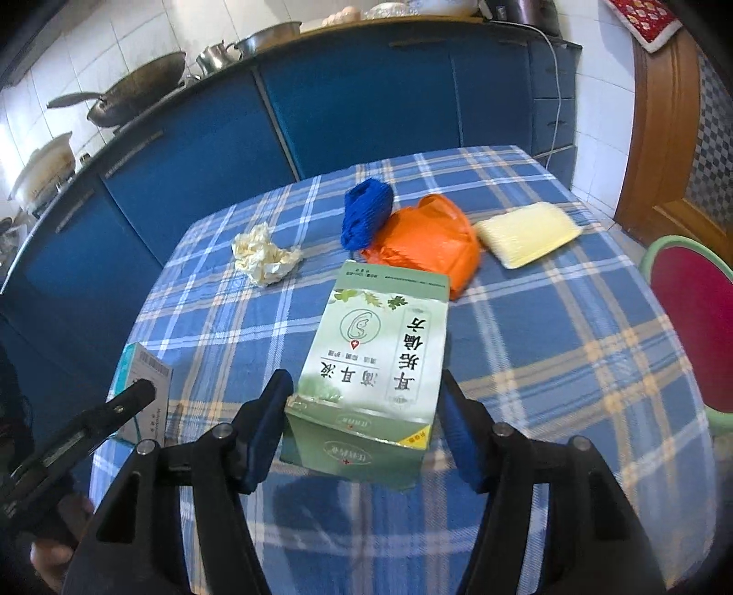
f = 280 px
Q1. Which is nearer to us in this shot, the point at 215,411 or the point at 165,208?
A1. the point at 215,411

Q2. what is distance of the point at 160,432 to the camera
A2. around 6.6 inches

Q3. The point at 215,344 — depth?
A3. around 8.8 inches

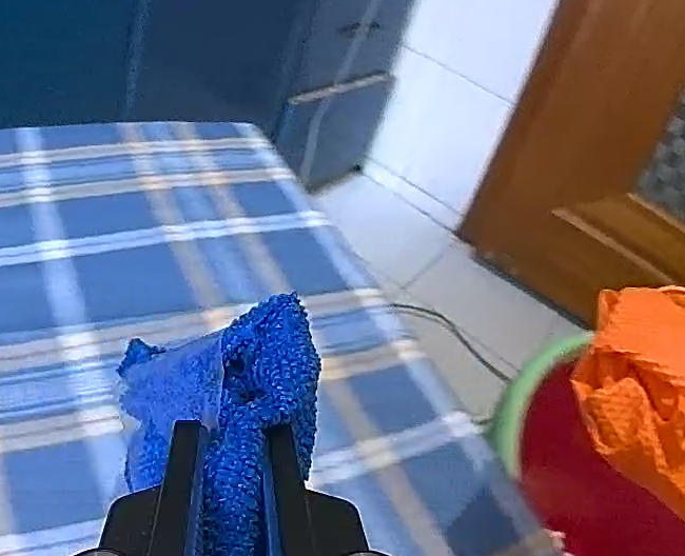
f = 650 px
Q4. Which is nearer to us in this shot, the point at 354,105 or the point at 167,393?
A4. the point at 167,393

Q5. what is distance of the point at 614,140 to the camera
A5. around 46.2 inches

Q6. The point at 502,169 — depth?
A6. around 52.7 inches

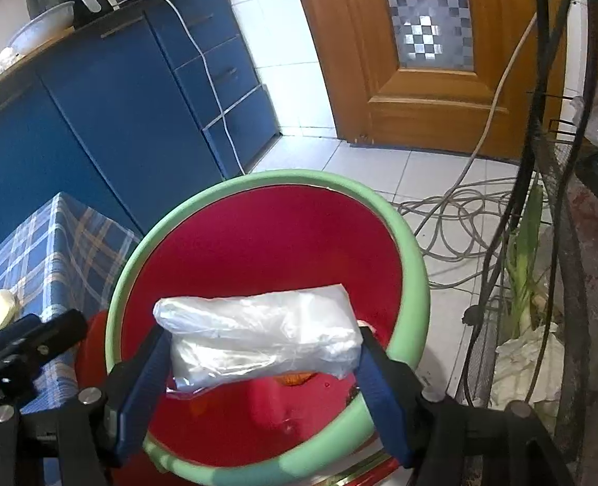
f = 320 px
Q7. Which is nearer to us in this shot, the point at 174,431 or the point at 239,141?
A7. the point at 174,431

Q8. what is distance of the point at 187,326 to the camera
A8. around 4.1 inches

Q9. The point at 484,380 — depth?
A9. around 21.4 inches

